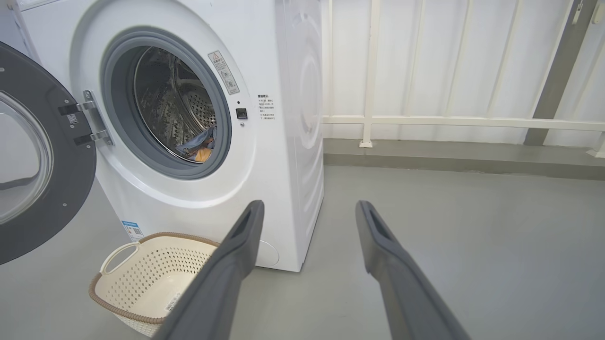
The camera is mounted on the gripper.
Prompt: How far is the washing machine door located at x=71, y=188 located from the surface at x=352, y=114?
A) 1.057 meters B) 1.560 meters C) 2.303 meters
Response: A

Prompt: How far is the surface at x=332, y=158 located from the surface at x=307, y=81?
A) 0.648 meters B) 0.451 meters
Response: A

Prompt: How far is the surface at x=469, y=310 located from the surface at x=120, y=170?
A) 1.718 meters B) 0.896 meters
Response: B

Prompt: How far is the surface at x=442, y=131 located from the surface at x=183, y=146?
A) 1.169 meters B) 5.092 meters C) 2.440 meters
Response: A

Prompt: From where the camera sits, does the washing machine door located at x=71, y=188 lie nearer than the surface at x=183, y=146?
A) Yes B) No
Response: A

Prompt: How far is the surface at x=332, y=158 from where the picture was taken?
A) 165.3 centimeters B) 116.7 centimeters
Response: B

